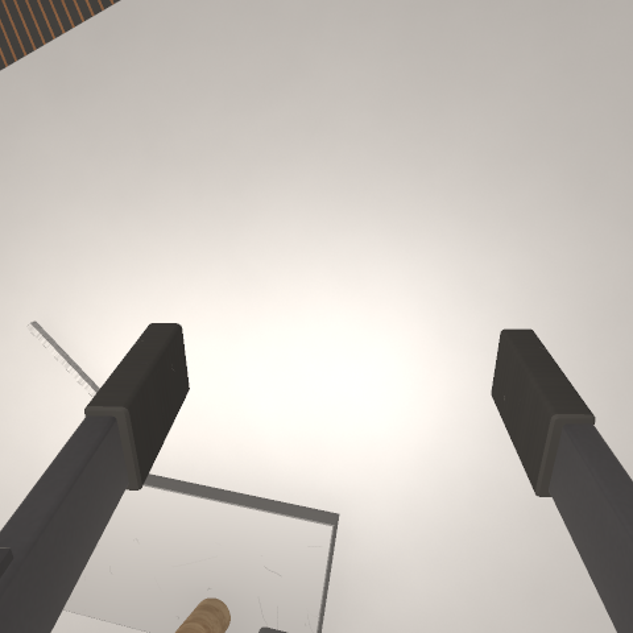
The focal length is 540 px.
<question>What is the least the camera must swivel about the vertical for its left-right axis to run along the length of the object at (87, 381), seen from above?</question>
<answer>around 43°</answer>
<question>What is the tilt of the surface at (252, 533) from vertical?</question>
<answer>around 90°</answer>
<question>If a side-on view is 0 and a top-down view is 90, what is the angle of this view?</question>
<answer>around 78°</answer>
